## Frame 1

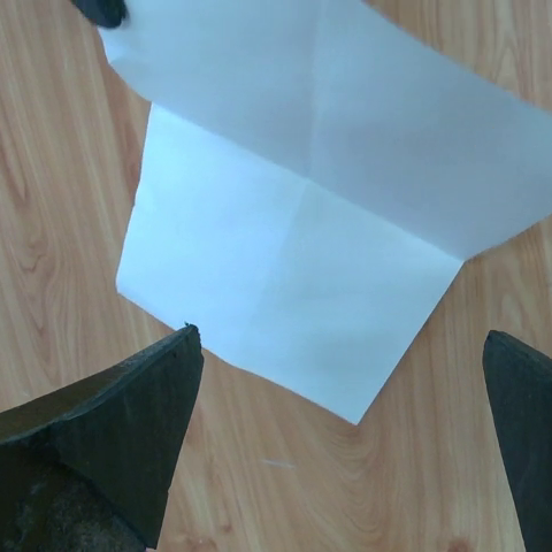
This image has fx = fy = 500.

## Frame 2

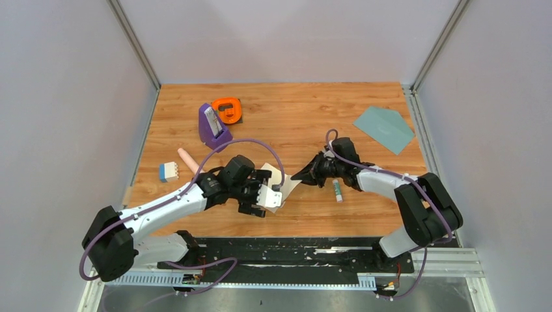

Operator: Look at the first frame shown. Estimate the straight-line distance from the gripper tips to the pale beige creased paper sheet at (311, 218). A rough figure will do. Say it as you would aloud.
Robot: Nine centimetres
